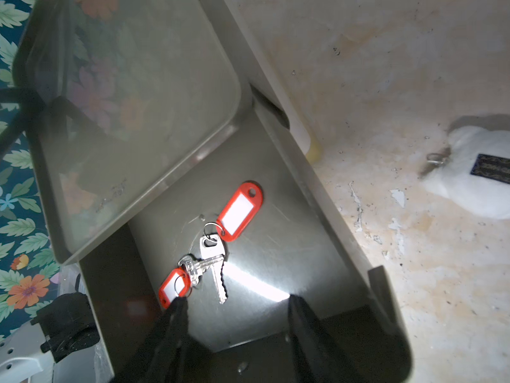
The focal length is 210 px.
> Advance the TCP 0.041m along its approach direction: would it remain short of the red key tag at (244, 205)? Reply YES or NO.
YES
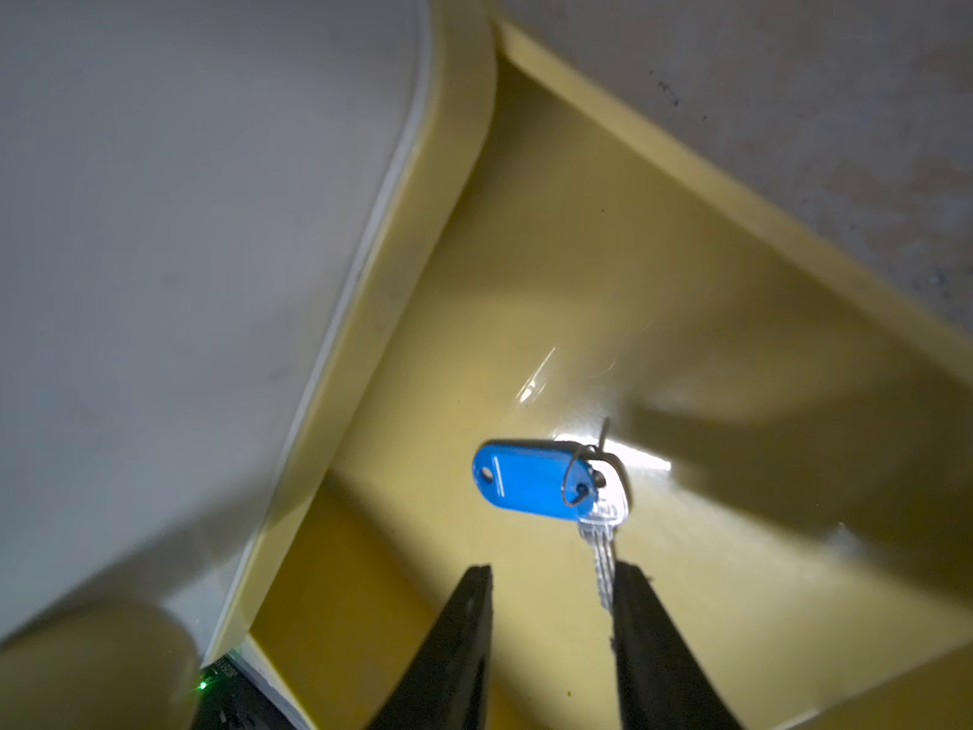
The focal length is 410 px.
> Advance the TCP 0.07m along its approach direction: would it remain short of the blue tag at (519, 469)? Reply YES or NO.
NO
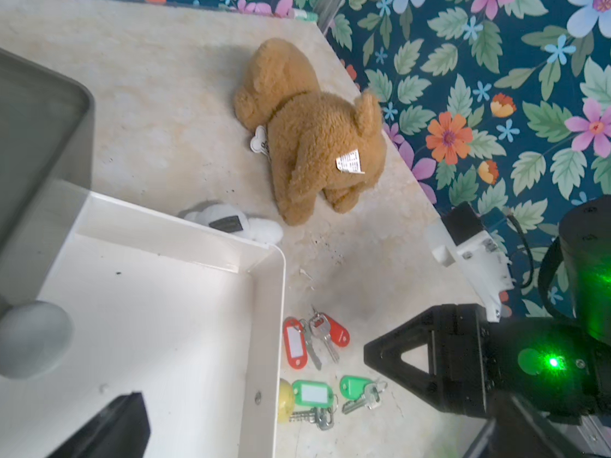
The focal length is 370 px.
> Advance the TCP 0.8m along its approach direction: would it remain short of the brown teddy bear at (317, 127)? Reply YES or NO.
NO
